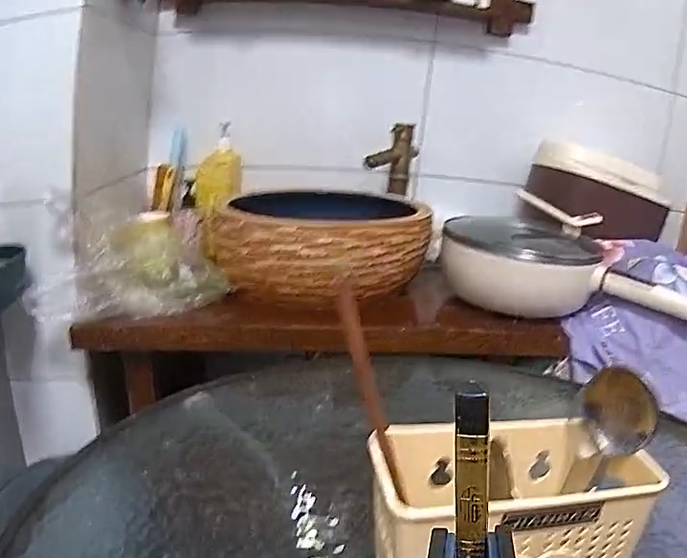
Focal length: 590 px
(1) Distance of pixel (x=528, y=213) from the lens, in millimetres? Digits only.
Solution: 1290
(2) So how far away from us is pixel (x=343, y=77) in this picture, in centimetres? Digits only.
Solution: 120.9
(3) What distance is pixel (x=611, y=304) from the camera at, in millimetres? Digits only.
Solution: 899
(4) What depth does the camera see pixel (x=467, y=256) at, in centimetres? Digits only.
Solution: 91.6
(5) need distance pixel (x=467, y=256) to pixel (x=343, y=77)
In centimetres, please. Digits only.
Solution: 53.5
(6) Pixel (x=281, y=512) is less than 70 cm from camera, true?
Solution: Yes.
